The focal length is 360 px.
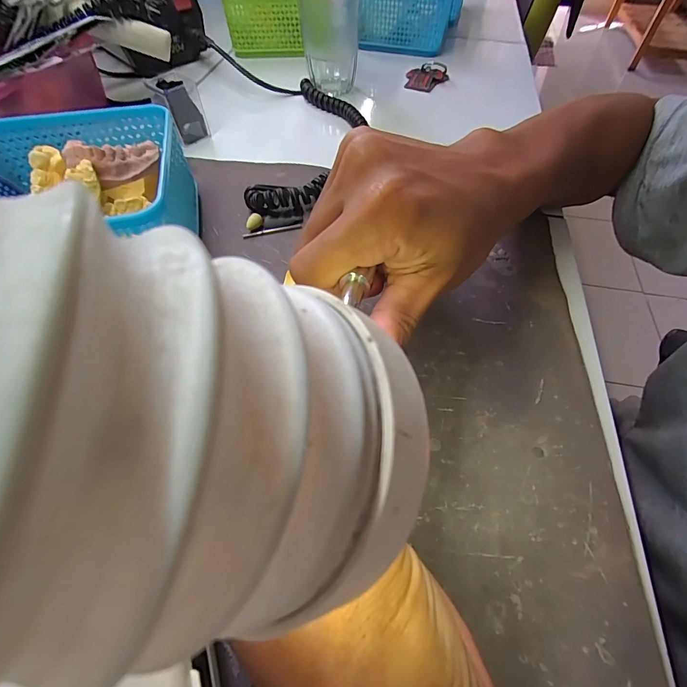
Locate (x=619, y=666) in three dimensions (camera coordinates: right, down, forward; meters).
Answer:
(0.105, 0.122, 0.136)

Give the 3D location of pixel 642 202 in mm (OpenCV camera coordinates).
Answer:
(232, -110, 267)

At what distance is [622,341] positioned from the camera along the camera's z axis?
628 millimetres

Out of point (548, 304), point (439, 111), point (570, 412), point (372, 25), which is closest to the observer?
point (570, 412)

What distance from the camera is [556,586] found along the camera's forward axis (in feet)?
0.49

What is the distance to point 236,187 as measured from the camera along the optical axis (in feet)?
1.02

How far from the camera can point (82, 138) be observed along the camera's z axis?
0.876 feet

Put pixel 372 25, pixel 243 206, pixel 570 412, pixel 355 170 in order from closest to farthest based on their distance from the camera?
pixel 355 170 → pixel 570 412 → pixel 243 206 → pixel 372 25

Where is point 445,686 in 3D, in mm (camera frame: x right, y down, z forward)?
(24, 78, 84)

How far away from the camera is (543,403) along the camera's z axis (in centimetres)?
19.6

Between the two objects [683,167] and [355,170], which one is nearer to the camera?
[355,170]

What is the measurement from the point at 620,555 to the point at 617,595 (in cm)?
1.6

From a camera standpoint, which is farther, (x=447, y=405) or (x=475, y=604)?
(x=447, y=405)

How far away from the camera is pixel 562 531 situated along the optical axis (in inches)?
6.36

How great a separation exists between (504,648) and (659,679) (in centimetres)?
5.7

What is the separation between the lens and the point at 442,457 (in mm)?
181

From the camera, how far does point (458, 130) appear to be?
0.44 metres

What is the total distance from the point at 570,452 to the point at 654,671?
0.08m

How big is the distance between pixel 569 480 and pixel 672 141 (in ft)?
0.85

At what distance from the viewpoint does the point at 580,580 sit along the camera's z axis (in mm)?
151

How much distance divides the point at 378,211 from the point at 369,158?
0.93 inches

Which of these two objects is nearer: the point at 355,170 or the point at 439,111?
the point at 355,170

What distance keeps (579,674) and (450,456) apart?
0.291ft
